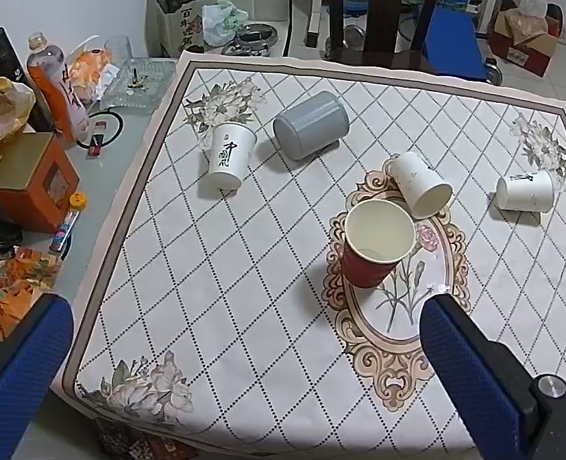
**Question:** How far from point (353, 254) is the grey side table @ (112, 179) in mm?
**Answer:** 434

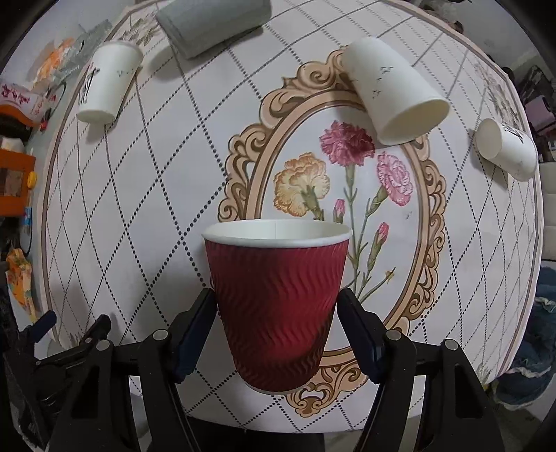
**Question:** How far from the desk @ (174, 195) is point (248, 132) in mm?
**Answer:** 86

